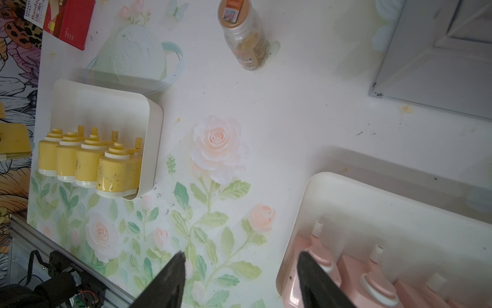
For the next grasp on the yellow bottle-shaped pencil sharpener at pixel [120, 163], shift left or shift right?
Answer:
left
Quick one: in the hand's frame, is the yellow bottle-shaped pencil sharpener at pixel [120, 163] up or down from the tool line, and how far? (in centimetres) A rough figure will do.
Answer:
4 centimetres down
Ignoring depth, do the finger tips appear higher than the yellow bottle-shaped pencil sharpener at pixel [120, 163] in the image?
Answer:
no
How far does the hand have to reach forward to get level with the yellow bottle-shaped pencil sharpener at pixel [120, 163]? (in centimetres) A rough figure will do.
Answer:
19 centimetres
